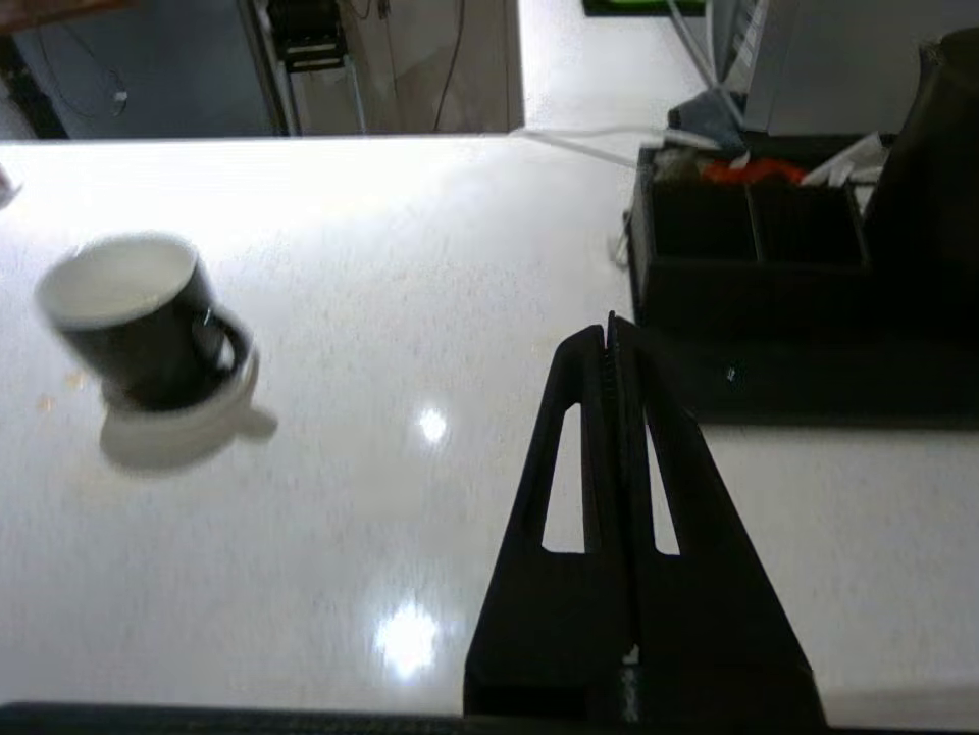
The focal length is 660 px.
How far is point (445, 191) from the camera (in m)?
0.611
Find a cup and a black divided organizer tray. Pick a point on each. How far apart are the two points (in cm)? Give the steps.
Cup: pixel (126, 302), depth: about 37.5 cm
Black divided organizer tray: pixel (792, 358), depth: about 46.4 cm
Difference in the image plane: about 41.4 cm
Depth difference = 46.4 - 37.5 = 8.9 cm
Distance = sqrt(difference in the image plane^2 + depth difference^2) = sqrt(41.4^2 + 8.9^2) = 42.3 cm
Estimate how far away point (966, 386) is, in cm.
45.2
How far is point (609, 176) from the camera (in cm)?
62.3
